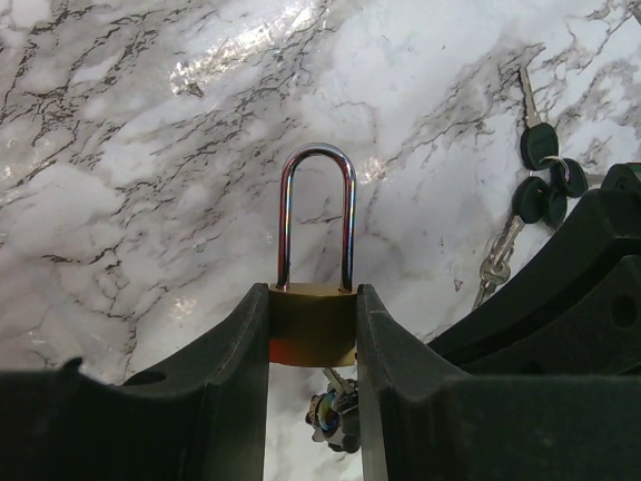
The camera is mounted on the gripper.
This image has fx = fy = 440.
Q1. the depth at pixel (x=632, y=361)? Report lengths in cm. Digits only.
A1. 9.4

Q2. Which of pixel (x=553, y=85) or pixel (x=329, y=91) is the shorter distance from the camera?
A2. pixel (x=329, y=91)

Q3. Tell me how far into the scene pixel (x=632, y=117) sits, measured from the camera. Report lengths in cm. Digits only.
A3. 29.9

Q4. Let me know the depth of pixel (x=441, y=257). Report lengths in cm. Digits only.
A4. 25.8

